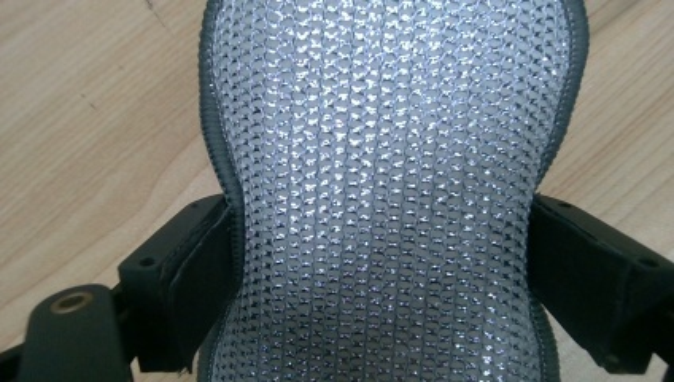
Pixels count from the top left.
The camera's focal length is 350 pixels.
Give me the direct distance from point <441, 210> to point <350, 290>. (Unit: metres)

0.028

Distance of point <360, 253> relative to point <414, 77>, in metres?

0.041

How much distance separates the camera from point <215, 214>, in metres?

0.081

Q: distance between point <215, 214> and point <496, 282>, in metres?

0.068

